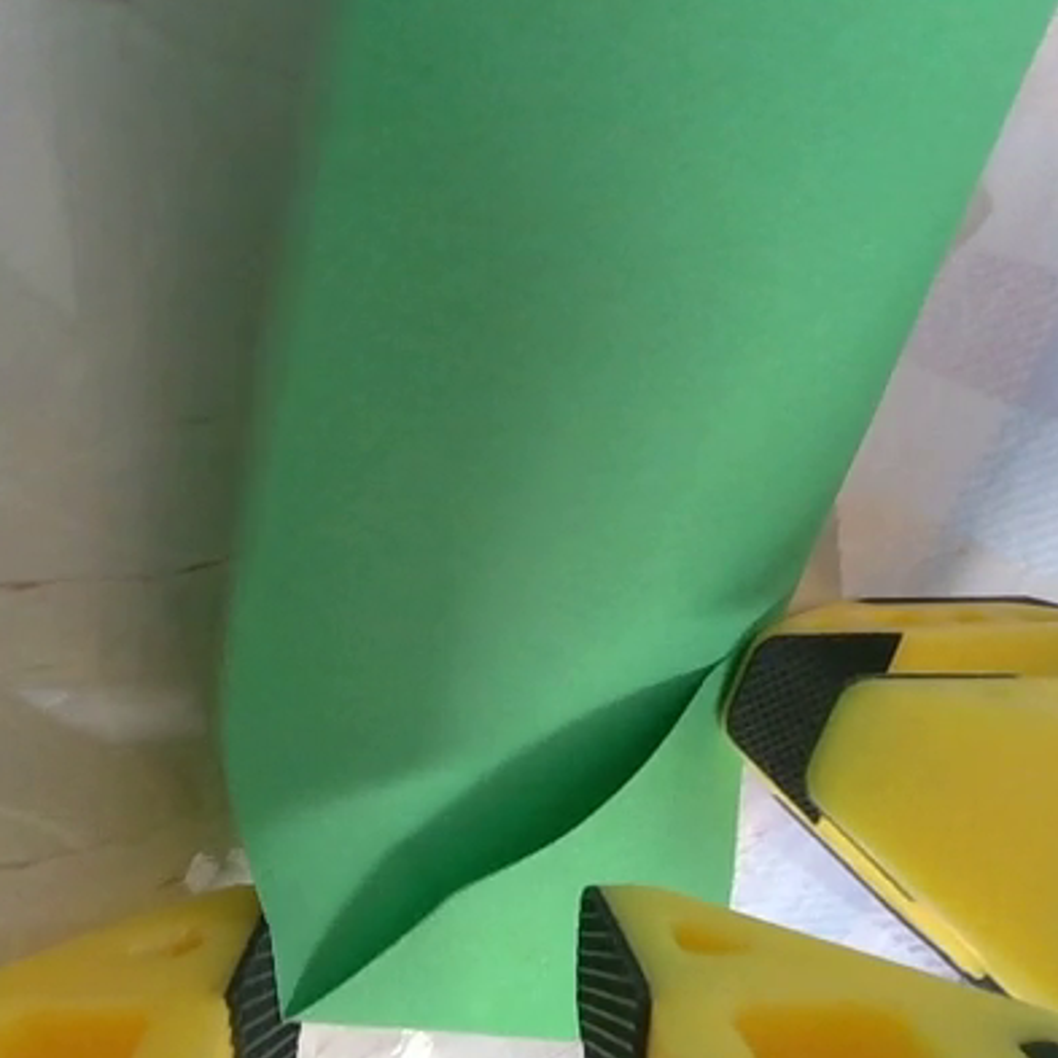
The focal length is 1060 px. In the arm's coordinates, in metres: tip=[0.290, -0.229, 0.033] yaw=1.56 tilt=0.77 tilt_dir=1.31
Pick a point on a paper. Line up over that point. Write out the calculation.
Paper: at (607, 375)
Going straight down, the gripper lands at: (338, 846)
Error right in the picture ≈ 0.034 m
Error up in the picture ≈ 0.038 m
Picture right, in the arm's axes = (cos(yaw), sin(yaw)) = (cos(1.56), sin(1.56)) = (0.011, 1.000)
Picture up, in the arm's axes = (-sin(yaw), cos(yaw)) = (-1.000, 0.011)
Move = error right × picture right + error up × picture up = 0.034 × (0.011, 1.000) + 0.038 × (-1.000, 0.011) = (-0.038, 0.034) m
Goal = tip + move = (0.290, -0.229) + (-0.038, 0.034) = (0.252, -0.195) m
Length of the move = √((-0.038)² + 0.034²) = 0.051 m
Lined up already (within 0.02 m)? 0.051 ≥ 0.02, so no
